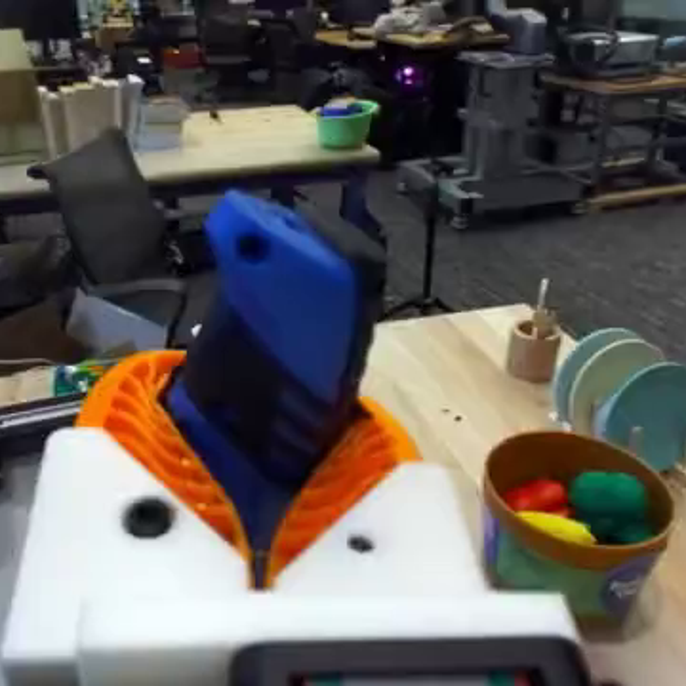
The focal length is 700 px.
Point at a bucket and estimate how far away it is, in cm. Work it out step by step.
Pixel: (340, 130)
Edge pixels: (317, 128), (370, 122)
Span in pixels = sqrt((370 - 317)^2 + (128 - 122)^2) = 53 px
Actual span ≈ 17.9 cm
Depth = focal length * actual span / span in pixels = 700 * 17.9 / 53 = 236.4 cm
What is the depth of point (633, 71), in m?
3.950
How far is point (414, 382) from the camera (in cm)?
85.9
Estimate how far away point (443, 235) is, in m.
3.789
